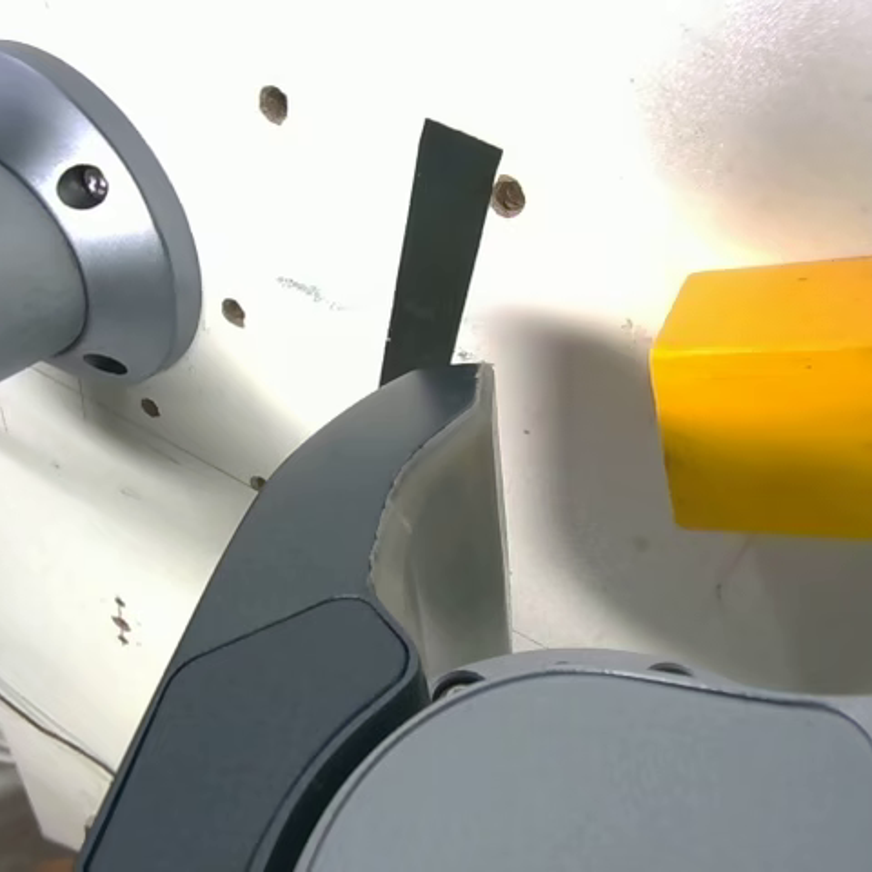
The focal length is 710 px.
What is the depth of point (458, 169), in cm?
16.3
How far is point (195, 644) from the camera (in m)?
0.074
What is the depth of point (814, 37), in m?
0.124
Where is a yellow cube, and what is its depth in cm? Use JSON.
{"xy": [778, 362], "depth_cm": 11.7}
